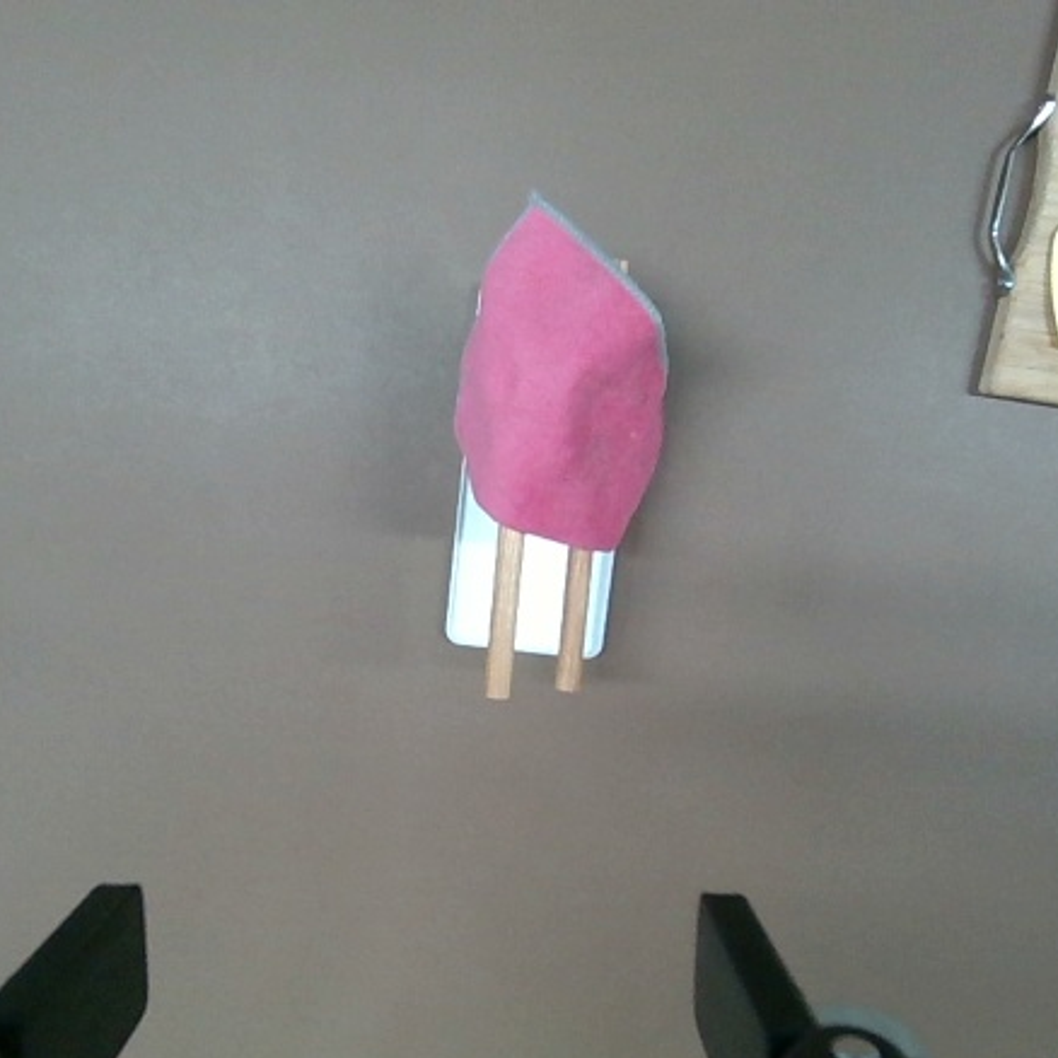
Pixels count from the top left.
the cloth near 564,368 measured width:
11.1 cm
